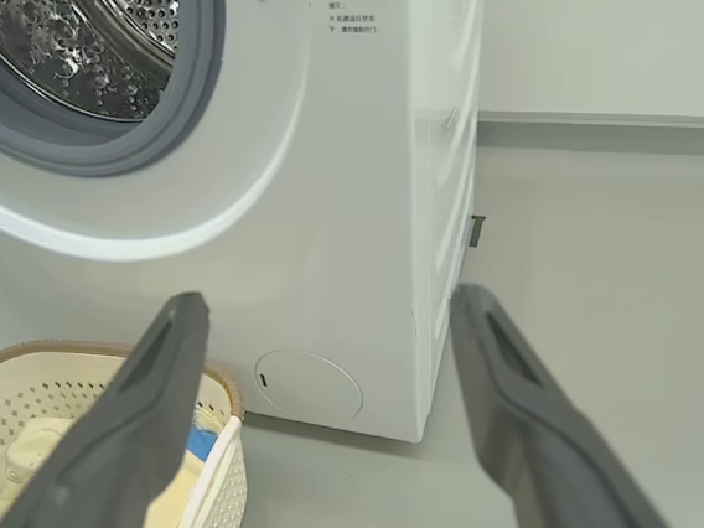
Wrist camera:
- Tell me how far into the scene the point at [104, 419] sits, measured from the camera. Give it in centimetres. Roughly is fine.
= 8
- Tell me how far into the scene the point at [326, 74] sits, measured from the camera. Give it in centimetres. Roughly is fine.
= 37
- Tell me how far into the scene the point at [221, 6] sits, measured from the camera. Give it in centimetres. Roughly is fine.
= 38
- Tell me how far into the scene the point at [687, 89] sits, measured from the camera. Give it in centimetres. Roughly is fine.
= 94
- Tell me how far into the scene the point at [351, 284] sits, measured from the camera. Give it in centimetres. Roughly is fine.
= 48
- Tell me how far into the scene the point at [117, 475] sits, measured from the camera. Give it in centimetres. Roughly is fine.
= 7
